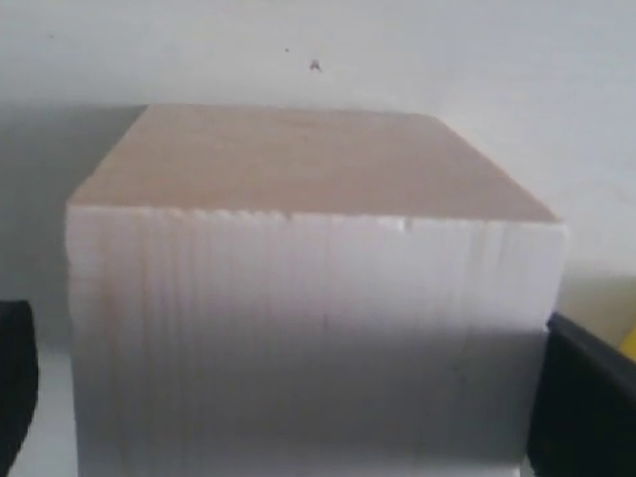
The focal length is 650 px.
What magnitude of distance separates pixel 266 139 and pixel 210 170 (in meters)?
0.03

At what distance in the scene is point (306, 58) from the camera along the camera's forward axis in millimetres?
165

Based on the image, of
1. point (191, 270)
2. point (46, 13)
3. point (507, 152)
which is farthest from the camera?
point (507, 152)

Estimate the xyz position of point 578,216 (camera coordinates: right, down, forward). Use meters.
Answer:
(0.073, -0.007, 0.190)

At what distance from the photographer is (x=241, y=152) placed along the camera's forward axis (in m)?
0.13

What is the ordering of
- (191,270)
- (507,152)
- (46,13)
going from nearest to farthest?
(191,270)
(46,13)
(507,152)

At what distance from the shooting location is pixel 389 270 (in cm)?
10.0

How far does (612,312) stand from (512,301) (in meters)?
0.12

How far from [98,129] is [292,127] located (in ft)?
0.18

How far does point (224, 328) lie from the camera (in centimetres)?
10.2

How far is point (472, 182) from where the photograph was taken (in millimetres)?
118

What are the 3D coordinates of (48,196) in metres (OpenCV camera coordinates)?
(-0.073, -0.011, 0.172)

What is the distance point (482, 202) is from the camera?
10.7 centimetres

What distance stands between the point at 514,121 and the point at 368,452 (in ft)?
0.34

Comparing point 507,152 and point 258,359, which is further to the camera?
point 507,152

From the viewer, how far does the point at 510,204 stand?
0.11 m

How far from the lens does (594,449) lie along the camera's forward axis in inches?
3.95

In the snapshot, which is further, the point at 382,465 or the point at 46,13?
the point at 46,13

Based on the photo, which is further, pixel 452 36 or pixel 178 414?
pixel 452 36

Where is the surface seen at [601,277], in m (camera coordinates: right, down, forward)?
(0.082, 0.011, 0.198)

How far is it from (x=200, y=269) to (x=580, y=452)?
0.06m

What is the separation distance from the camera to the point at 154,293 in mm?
98

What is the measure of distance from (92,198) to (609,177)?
0.480 ft
